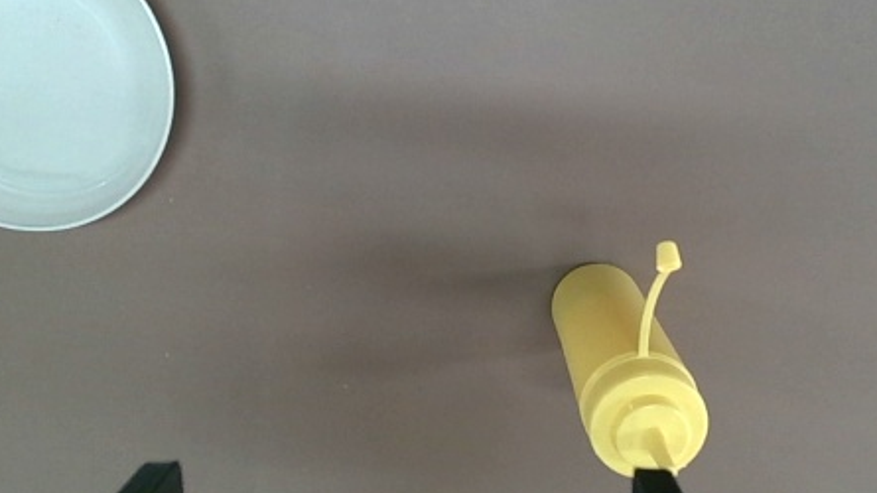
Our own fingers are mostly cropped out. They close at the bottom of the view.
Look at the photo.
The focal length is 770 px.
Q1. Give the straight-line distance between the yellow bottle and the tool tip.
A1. 23.6cm

